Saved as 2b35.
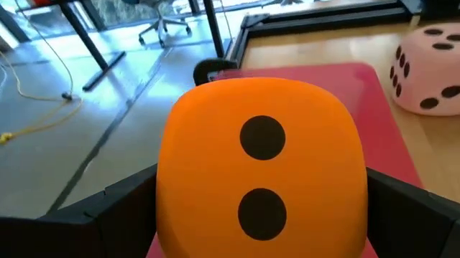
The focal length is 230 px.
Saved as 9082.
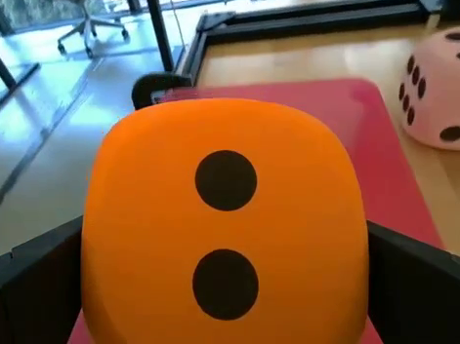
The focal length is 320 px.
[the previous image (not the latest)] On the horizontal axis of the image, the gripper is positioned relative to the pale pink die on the left.
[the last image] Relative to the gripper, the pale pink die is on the right.
